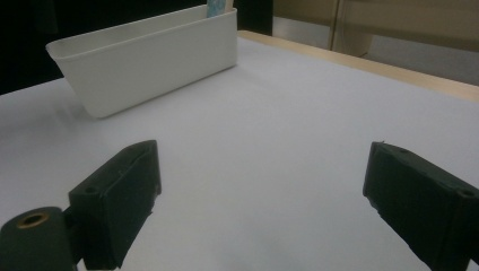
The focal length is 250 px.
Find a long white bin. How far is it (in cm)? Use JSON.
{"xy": [127, 62], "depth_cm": 33.1}
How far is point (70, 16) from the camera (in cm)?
53.3
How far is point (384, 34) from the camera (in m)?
1.484
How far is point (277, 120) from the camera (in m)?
0.316
